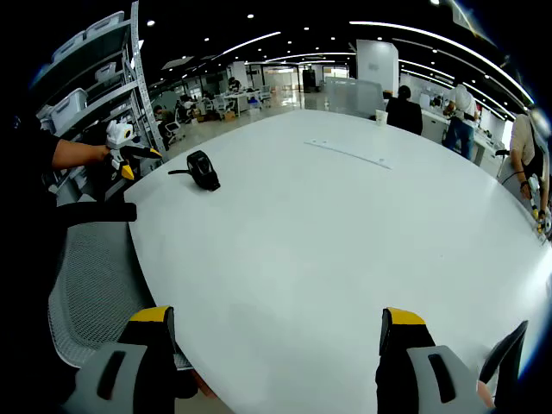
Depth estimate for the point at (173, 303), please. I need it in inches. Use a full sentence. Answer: The range from the camera to the point at (173, 303) is 8.4 in.
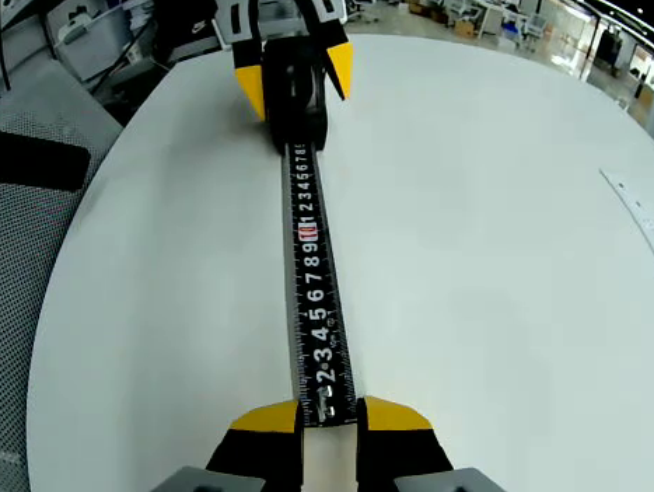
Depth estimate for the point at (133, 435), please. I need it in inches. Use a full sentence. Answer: The range from the camera to the point at (133, 435) is 4.3 in.
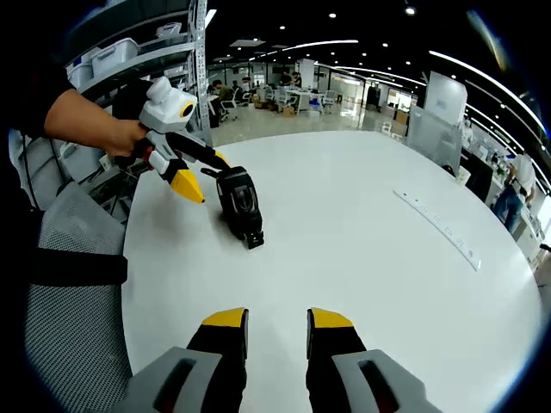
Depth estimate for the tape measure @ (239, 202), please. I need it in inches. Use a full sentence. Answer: The range from the camera to the tape measure @ (239, 202) is 9.3 in.
